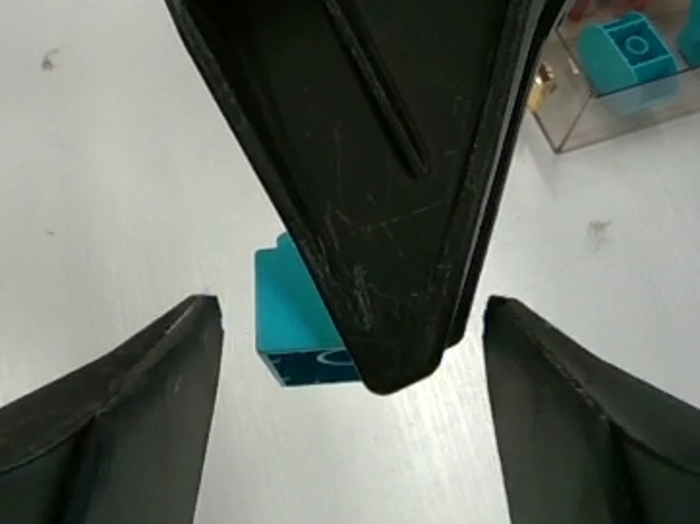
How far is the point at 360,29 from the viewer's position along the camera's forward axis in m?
0.124

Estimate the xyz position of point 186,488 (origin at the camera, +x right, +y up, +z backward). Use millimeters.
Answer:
(-27, -37, -128)

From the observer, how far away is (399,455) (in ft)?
1.283

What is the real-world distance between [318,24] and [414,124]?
0.076 feet

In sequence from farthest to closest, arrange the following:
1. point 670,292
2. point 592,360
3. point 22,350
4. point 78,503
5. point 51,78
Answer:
1. point 51,78
2. point 670,292
3. point 22,350
4. point 592,360
5. point 78,503

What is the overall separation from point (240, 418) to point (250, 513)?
0.150 feet

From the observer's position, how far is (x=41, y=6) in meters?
0.490

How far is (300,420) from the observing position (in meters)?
0.394

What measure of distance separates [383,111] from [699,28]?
425 mm

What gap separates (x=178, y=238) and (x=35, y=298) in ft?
0.269

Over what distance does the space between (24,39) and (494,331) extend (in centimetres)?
44.2

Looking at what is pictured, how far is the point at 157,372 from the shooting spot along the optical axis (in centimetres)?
11.0

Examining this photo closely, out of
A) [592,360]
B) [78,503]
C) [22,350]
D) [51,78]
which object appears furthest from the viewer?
[51,78]

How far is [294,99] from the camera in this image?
4.99 inches

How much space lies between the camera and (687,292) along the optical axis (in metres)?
0.438

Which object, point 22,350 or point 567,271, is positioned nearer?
point 22,350

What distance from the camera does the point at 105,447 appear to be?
0.088 m

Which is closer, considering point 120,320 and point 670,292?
point 120,320

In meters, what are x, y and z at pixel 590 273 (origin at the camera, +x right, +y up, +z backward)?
(0.138, -0.006, -0.438)

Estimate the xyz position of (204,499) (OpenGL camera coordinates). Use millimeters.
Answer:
(-71, -114, -377)

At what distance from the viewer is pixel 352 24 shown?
0.401 feet

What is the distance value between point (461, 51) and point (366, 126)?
0.020 meters

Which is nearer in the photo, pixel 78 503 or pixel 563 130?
pixel 78 503
